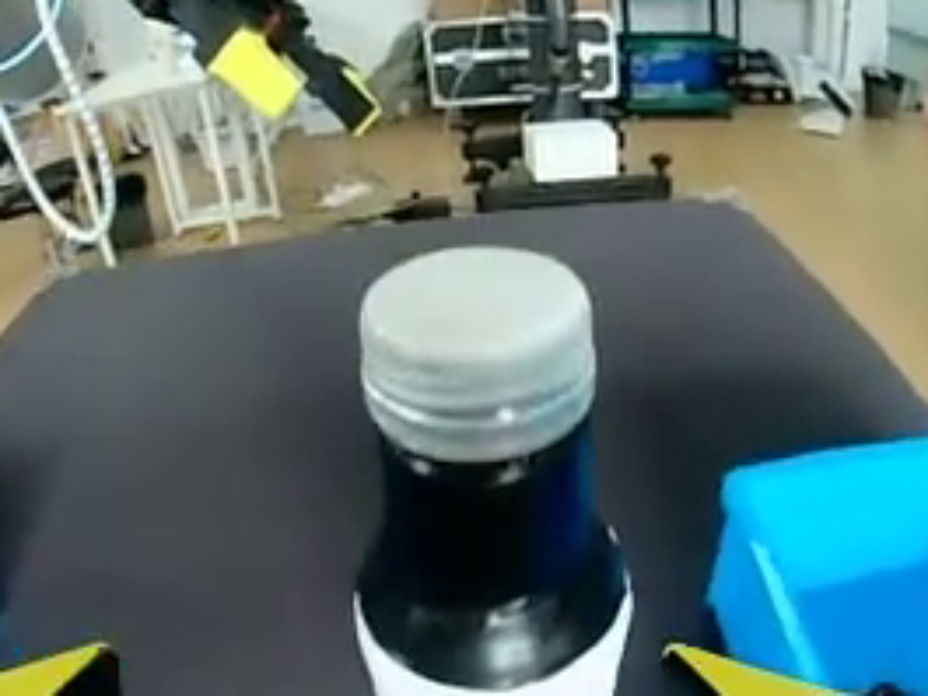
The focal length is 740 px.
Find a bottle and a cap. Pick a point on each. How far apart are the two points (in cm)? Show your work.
Bottle: pixel (499, 599), depth ≈ 13.5 cm
Cap: pixel (474, 334), depth ≈ 11.4 cm
Difference in the image plane ≈ 4.8 cm
Depth difference = 13.5 - 11.4 = 2.1 cm
Distance = √(difference in the image plane² + depth difference²) = √(4.8² + 2.1²) = 5.2 cm
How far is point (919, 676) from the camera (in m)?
0.238
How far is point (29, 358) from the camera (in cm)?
54.4
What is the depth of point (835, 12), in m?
3.564
